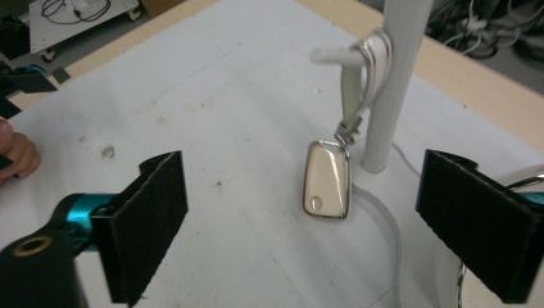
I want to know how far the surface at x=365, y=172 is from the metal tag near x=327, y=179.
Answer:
It comes to 3.4cm.
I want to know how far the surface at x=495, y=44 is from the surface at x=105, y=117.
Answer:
It comes to 144.3cm.
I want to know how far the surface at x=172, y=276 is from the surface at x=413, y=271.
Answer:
It comes to 19.7cm.
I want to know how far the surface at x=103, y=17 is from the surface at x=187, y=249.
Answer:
It comes to 200.4cm.
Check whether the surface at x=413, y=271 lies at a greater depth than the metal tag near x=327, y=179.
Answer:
no
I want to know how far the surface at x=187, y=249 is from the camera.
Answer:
That's 25.6cm.
